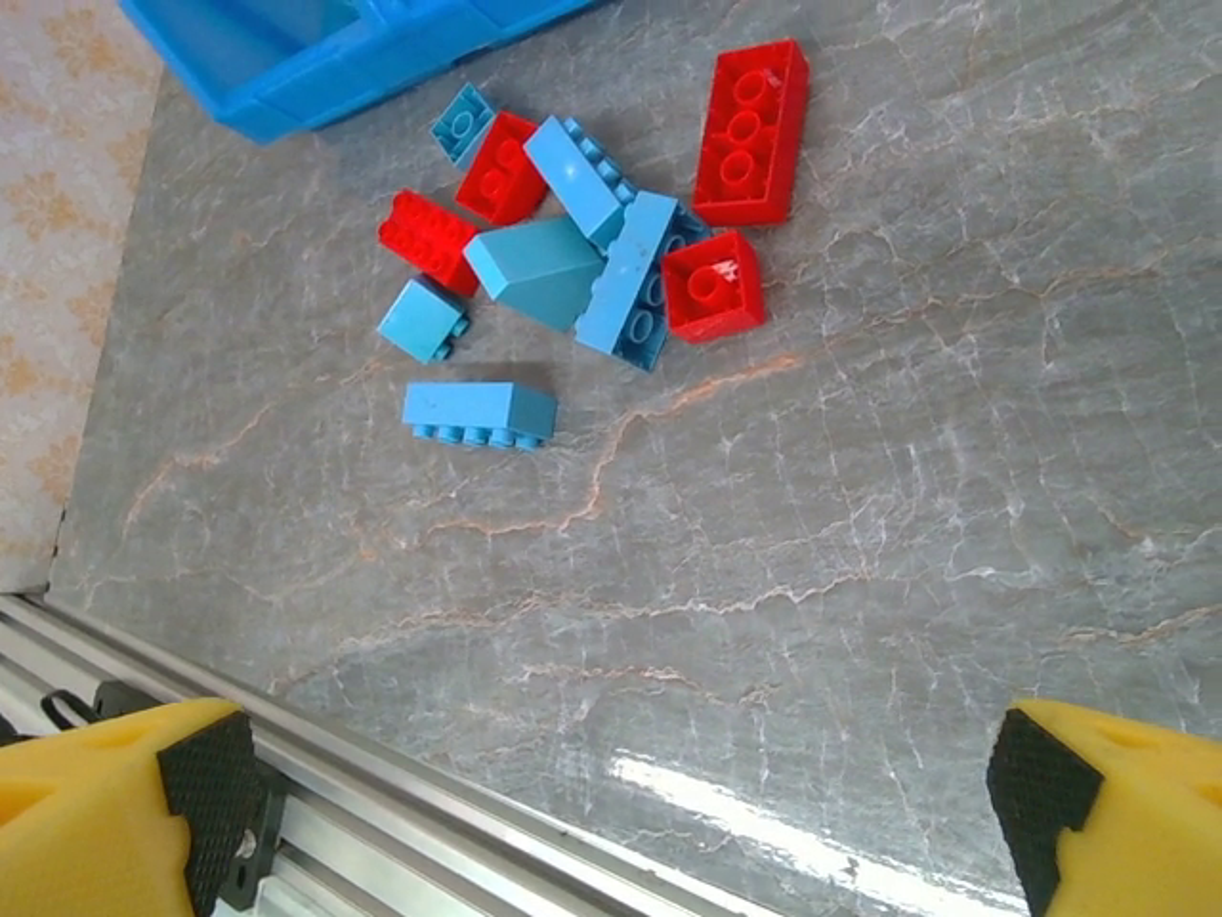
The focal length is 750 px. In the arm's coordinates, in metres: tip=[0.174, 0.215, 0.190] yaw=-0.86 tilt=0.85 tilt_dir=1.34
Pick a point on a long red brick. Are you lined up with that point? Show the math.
Long red brick: at (749, 130)
Where the gripper would land if lowered straight down: (927, 654)
Offset right in the image ~ -0.046 m
Offset up in the image ~ 0.194 m
Image right, in the arm's axes = (cos(yaw), sin(yaw)) = (cos(-0.86), sin(-0.86)) = (0.652, -0.758)
Image up, in the arm's axes = (-sin(yaw), cos(yaw)) = (0.758, 0.652)
Move = offset right * image right + offset up * image up = -0.046 * (0.652, -0.758) + 0.194 * (0.758, 0.652) = (0.117, 0.161) m
New position = tip + move = (0.174, 0.215) + (0.117, 0.161) = (0.291, 0.376) m
Distance to move = sqrt(0.117**2 + 0.161**2) = 0.199 m
Lined up (within 0.02 m)? 0.199 >= 0.02, so no
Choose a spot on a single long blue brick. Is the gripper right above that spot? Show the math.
Single long blue brick: at (480, 409)
Where the gripper would land if lowered straight down: (927, 654)
Offset right in the image ~ -0.165 m
Offset up in the image ~ 0.097 m
Image right, in the arm's axes = (cos(yaw), sin(yaw)) = (cos(-0.86), sin(-0.86)) = (0.652, -0.758)
Image up, in the arm's axes = (-sin(yaw), cos(yaw)) = (0.758, 0.652)
Move = offset right * image right + offset up * image up = -0.165 * (0.652, -0.758) + 0.097 * (0.758, 0.652) = (-0.034, 0.188) m
New position = tip + move = (0.174, 0.215) + (-0.034, 0.188) = (0.140, 0.403) m
Distance to move = sqrt((-0.034)**2 + 0.188**2) = 0.191 m
Lined up (within 0.02 m)? 0.191 >= 0.02, so no
